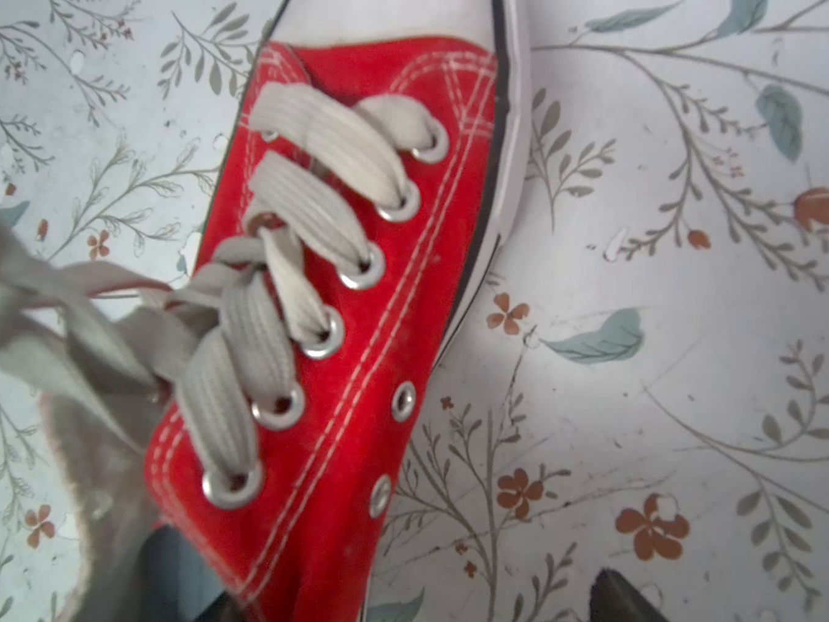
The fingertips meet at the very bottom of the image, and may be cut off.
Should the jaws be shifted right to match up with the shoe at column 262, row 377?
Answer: no
